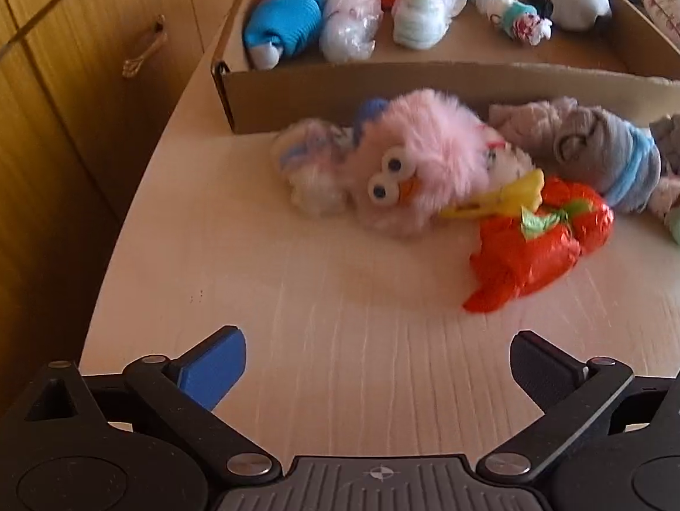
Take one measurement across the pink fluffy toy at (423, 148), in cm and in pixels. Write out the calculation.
Actual span: about 7.0 cm
Opposite edges: (350, 194), (476, 116)
Apparent span = sqrt((476 - 350)^2 + (194 - 116)^2) = 148 px
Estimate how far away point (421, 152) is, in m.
0.183
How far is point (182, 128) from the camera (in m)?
0.257
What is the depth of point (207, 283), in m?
0.191
